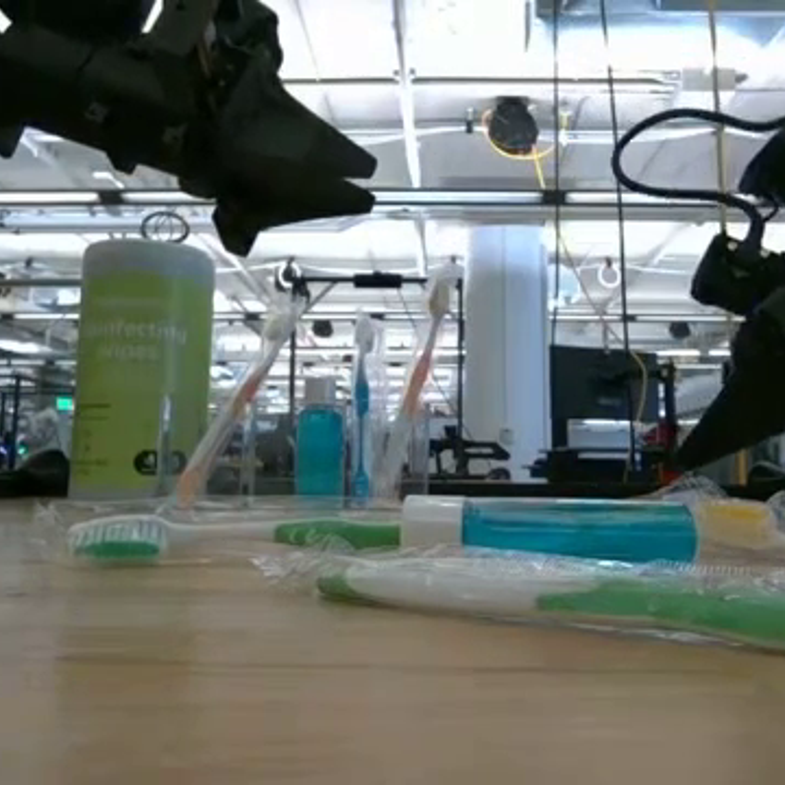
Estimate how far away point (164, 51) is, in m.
0.294
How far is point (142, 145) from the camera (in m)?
0.373
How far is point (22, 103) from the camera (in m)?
0.374
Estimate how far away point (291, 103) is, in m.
0.360
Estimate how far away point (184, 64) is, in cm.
29.6
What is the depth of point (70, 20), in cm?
39.6
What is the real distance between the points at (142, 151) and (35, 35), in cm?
7.7
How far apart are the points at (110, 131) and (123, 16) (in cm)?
7.7
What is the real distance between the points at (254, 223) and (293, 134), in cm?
7.2
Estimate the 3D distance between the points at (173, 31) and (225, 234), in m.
0.151
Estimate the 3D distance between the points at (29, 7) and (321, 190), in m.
0.179
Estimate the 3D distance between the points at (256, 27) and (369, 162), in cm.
10.7
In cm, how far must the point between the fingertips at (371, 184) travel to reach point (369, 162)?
2.1
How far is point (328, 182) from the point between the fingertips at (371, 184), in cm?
3.4
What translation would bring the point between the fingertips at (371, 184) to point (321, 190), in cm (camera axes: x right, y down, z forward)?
-3.0, -0.2, 1.8
